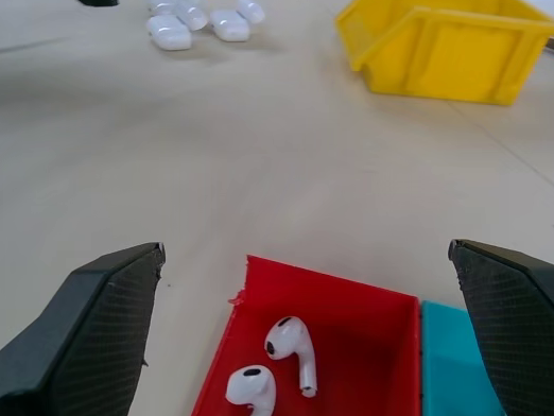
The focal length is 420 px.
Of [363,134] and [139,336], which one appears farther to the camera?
[363,134]

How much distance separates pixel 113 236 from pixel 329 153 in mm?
163

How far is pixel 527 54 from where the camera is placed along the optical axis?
1.240 feet

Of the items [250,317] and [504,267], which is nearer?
[504,267]

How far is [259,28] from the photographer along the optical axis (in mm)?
501

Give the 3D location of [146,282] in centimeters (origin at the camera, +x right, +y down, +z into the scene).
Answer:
(-2.8, 1.6, 9.1)

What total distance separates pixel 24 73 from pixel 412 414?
37.5 centimetres

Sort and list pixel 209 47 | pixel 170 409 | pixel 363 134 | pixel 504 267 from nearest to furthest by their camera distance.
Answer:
pixel 504 267, pixel 170 409, pixel 363 134, pixel 209 47

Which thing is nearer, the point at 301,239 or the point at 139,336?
the point at 139,336

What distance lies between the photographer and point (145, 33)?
17.57 inches

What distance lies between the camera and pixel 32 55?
37.7cm

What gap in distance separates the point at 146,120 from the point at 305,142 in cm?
11.9

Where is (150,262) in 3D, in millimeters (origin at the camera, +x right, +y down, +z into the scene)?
(-28, 12, 94)

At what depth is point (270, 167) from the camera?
290mm

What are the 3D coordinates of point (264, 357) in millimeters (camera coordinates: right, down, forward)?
(-5, 65, 181)

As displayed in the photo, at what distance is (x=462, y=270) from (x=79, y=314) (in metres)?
0.081

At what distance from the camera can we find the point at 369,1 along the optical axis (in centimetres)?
44.8

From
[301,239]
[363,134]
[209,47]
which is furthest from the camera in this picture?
[209,47]

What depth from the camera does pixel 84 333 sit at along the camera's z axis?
63 millimetres

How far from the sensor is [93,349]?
0.065m

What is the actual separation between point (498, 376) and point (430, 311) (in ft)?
0.316

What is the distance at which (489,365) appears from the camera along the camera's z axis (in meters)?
0.082

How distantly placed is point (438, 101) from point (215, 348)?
334 mm
